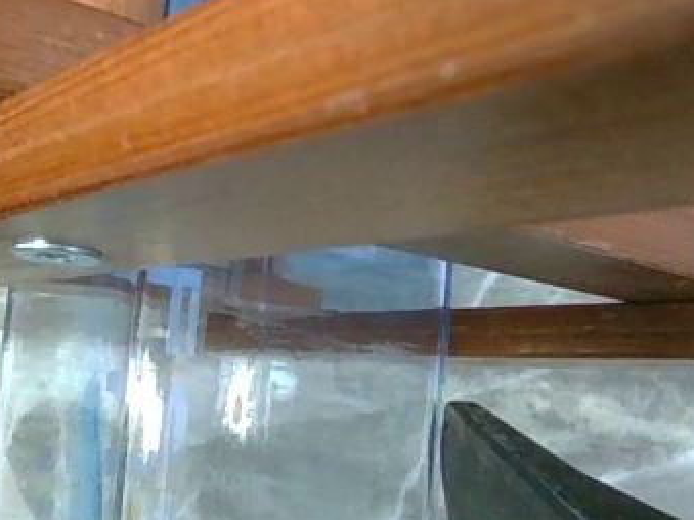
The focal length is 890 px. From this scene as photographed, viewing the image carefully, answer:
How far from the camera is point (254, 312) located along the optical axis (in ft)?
0.419

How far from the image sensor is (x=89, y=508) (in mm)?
118

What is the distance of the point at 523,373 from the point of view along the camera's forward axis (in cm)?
22.2

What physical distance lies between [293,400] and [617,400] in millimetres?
115

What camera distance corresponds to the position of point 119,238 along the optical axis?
0.064 meters

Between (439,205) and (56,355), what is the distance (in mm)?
99

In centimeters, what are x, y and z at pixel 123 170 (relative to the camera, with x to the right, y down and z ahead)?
(-1.3, -0.5, 4.9)

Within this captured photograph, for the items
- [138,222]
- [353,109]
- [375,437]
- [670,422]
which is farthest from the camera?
[670,422]

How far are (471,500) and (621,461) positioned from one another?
0.345ft

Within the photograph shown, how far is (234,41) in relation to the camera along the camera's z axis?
43 mm

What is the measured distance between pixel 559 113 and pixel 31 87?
0.123ft

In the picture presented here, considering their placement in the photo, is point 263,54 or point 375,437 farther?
point 375,437

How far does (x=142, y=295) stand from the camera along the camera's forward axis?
0.393 feet

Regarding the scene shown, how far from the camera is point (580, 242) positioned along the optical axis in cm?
10.3

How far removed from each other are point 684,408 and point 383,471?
0.108 meters

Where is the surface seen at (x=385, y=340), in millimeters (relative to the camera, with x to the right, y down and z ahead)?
(6, 13, 141)

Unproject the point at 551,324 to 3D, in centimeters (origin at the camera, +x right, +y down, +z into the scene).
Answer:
(3.2, 1.1, 14.7)

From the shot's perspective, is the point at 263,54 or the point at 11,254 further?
the point at 11,254

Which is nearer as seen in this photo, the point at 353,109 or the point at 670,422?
the point at 353,109

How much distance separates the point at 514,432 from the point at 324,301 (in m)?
0.033

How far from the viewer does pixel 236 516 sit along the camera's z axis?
0.412ft

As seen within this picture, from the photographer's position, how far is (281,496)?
0.130 metres

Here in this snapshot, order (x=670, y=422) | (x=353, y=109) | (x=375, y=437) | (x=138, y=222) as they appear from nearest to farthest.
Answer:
(x=353, y=109), (x=138, y=222), (x=375, y=437), (x=670, y=422)
